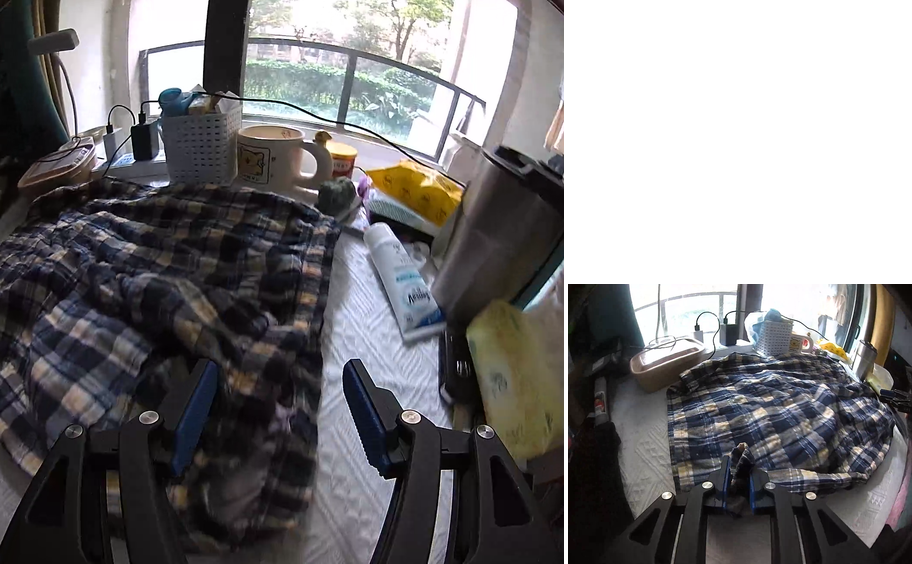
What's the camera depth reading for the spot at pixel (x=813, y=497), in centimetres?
approx. 6.0 cm
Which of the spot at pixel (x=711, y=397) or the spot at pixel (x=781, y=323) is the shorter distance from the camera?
the spot at pixel (x=711, y=397)
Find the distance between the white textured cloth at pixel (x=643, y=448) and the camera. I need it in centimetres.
approx. 14.2 cm
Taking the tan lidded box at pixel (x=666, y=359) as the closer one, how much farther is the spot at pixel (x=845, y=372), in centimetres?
approx. 8.3 cm
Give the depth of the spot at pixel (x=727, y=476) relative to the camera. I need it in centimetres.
approx. 8.8 cm
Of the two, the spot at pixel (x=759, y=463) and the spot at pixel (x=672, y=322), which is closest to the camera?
the spot at pixel (x=759, y=463)
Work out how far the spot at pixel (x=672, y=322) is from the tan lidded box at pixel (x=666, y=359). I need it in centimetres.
approx. 166.8 cm
